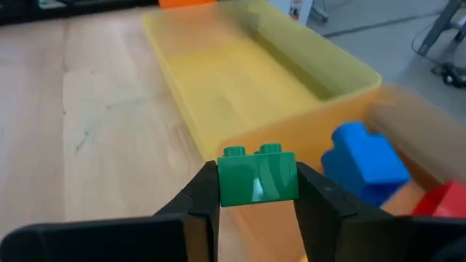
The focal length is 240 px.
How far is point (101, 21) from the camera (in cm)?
44.9
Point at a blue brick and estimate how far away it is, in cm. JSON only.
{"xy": [364, 161], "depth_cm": 16.4}
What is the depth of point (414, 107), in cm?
20.5
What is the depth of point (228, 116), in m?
0.280
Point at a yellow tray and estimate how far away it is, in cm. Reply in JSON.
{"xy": [247, 73], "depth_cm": 34.0}
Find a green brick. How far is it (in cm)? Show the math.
Pixel: (258, 177)
Endpoints: (255, 152), (260, 202)
Span in pixels = √((260 - 255)² + (202 - 152)²) = 50 px
Real span ≈ 2.0 cm
Depth = focal length · real span / span in pixels = 240 · 2.0 / 50 = 9.6 cm
